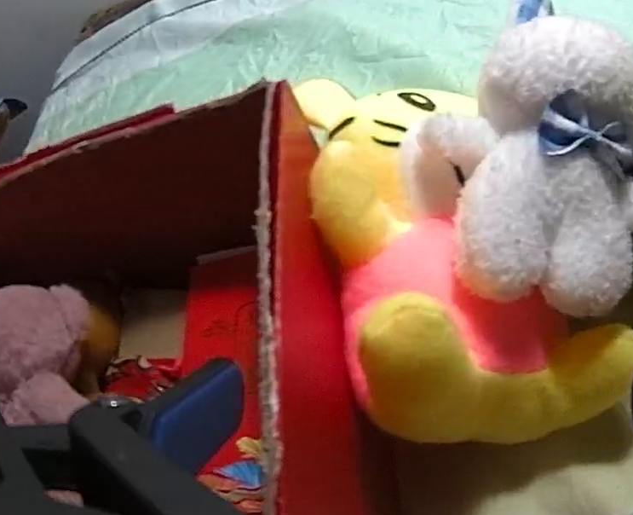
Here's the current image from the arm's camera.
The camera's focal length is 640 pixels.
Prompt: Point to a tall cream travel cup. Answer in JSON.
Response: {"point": null}

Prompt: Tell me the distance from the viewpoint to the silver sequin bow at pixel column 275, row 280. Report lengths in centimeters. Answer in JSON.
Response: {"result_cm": null}

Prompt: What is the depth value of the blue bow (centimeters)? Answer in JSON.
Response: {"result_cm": 21.2}

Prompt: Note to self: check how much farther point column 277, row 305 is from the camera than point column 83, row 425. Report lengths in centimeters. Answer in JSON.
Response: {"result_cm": 9.6}

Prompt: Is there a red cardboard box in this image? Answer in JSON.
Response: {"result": true}

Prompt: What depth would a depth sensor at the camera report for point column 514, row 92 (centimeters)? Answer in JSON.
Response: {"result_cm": 22.1}

